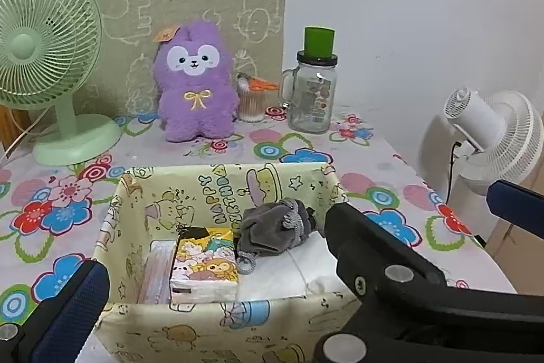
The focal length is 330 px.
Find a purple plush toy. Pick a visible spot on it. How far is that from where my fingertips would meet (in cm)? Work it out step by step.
Where the fingertips would meet: pixel (241, 255), depth: about 13.1 cm
Purple plush toy: pixel (192, 67), depth: about 51.6 cm
Forward = object depth - fingertip depth = 51.6 - 13.1 = 38.5 cm
Right of the fingertips: about -8.1 cm
Down from the fingertips: about -20.6 cm
Total distance = sqrt(forward^2 + right^2 + down^2) = sqrt(38.5^2 + (-8.1)^2 + (-20.6)^2) = 44.4 cm
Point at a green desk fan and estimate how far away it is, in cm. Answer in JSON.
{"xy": [31, 29], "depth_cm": 32.0}
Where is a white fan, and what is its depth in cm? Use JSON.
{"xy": [500, 127], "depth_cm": 58.7}
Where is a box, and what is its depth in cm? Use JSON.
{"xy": [263, 332], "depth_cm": 18.3}
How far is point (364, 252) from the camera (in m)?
0.08
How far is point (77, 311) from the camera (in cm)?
8.3
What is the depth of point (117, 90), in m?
0.61
